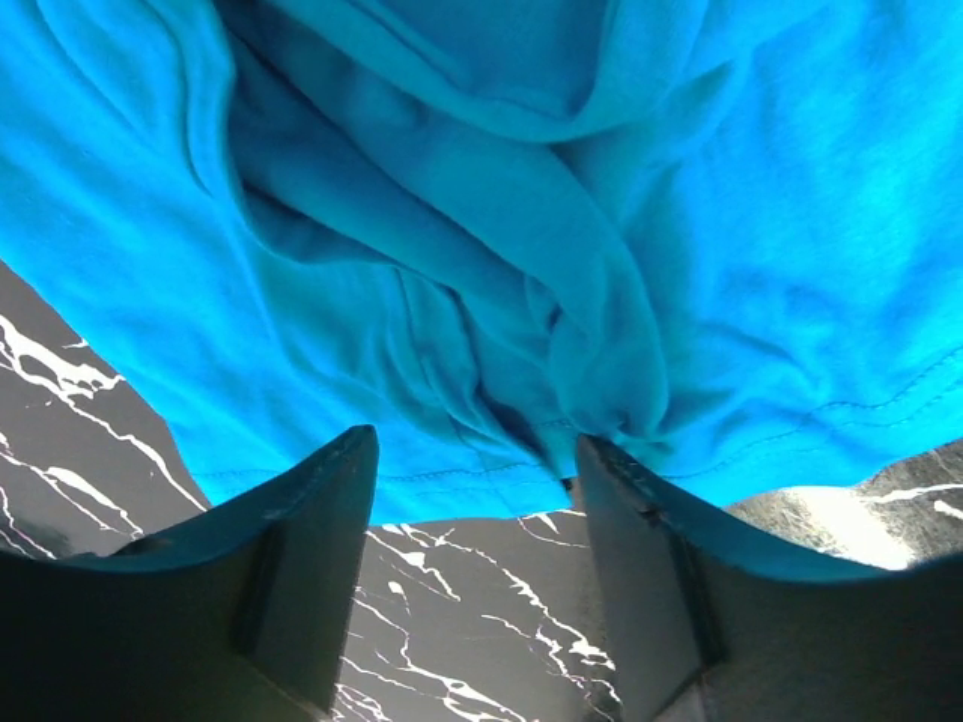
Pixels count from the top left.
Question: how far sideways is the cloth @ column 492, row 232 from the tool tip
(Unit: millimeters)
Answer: Roughly 4 mm right for the cloth @ column 492, row 232.

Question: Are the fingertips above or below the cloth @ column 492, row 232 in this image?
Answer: In the image, the fingertips are below the cloth @ column 492, row 232.

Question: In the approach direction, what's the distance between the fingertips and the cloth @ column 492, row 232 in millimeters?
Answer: Approximately 10 mm.

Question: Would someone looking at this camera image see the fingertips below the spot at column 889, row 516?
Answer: No.

